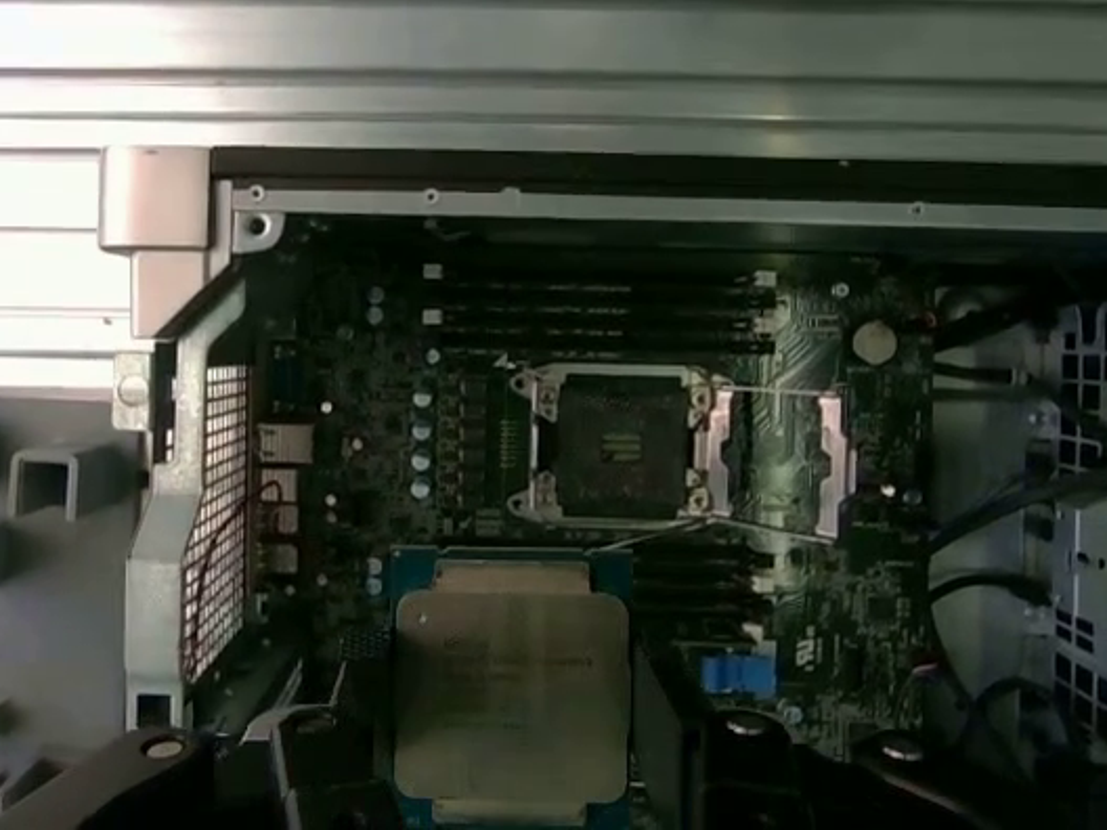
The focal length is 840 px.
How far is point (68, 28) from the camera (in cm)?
41.4
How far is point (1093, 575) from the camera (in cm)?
29.8
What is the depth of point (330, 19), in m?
0.411
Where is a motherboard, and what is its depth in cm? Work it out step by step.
Position in the image: (713, 416)
Edges: (262, 454), (924, 514)
Size in pixels = sqrt((924 - 262)^2 + (514 - 454)^2) = 665 px
Actual size ≈ 30.0 cm
Depth = focal length * actual size / size in pixels = 840 * 30.0 / 665 = 37.9 cm
